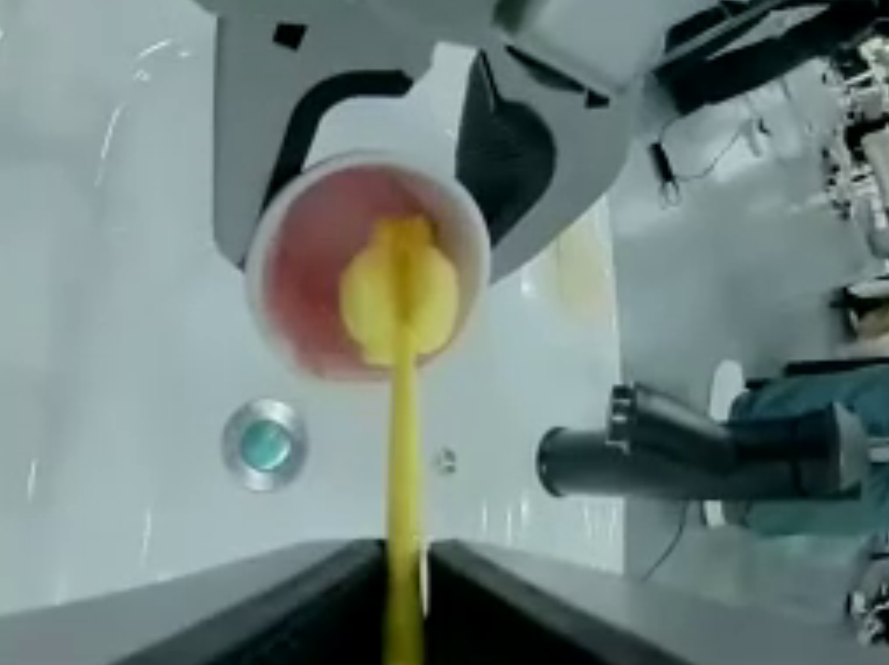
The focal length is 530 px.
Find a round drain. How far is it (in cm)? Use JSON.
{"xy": [257, 439], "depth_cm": 23.8}
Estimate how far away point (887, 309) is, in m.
2.45
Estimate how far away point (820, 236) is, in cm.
253.4
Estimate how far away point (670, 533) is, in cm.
123.9
